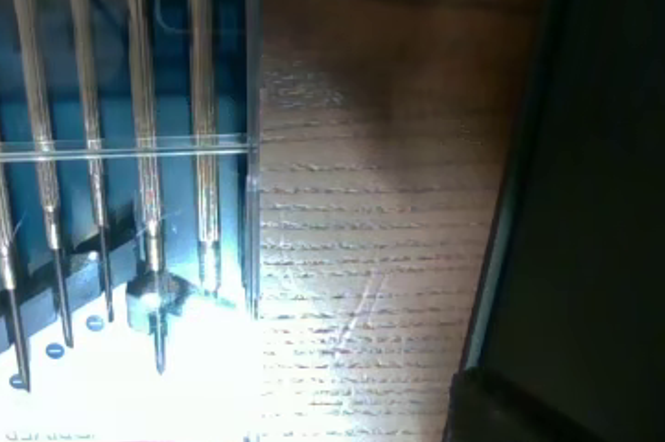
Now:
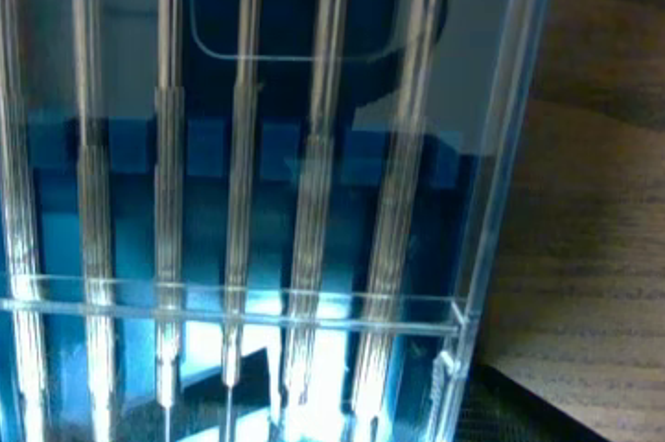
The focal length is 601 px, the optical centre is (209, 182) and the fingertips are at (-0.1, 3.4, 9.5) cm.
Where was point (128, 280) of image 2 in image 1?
[13, 143]
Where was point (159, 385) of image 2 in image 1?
[46, 232]
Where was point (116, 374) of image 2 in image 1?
[14, 226]
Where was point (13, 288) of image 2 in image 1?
out of view
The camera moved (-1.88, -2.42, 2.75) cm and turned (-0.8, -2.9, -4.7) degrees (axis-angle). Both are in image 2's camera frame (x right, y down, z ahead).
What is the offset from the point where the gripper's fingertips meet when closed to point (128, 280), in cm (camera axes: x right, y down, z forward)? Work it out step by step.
In image 1: (13, 143)
Lens distortion: small
Corrected for the turn = (13, 143) rotated by (0.8, 2.9, 4.7) degrees = (50, 121)
Parallax in y = 121 - 280 = -159 px
Pixels from centre = 121 - 182 = -61 px
Depth = (focal length · move down - pixels from centre · move ahead) / parallax = (601 · (-2.42) - (-61) · 2.75) / (-159) = (-1454.42 - (-167.75)) / (-159) = -1286.67 / (-159) = 8.1 cm
Right of the camera = (x - centre x) · depth / focal length = (128 - 209) · 8.1 / 601 = -1.1 cm
Down from the camera = (y - centre y) · depth / focal length = (280 - 182) · 8.1 / 601 = 1.3 cm
Offset = (right, down, depth) - fingertips = (-1.1, 1.3, 8.1) - (-0.1, 3.4, 9.5) = (-1.0, -2.1, -1.4) cm
Between the fingers? no
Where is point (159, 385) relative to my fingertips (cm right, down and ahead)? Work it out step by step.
In image 1: (46, 232)
Lens distortion: small
Corrected for the turn = (46, 232) rotated by (0.8, 2.9, 4.7) degrees = (75, 211)
Parallax in y = 211 - 385 = -174 px
Pixels from centre = 211 - 182 = 29 px
Depth = (focal length · move down - pixels from centre · move ahead) / parallax = (601 · (-2.42) - 29 · 2.75) / (-174) = (-1454.42 - 79.75) / (-174) = -1534.17 / (-174) = 8.8 cm
Right of the camera = (x - centre x) · depth / focal length = (159 - 209) · 8.8 / 601 = -0.7 cm
Down from the camera = (y - centre y) · depth / focal length = (385 - 182) · 8.8 / 601 = 3.0 cm
Offset = (right, down, depth) - fingertips = (-0.7, 3.0, 8.8) - (-0.1, 3.4, 9.5) = (-0.6, -0.4, -0.7) cm
Between the fingers? yes
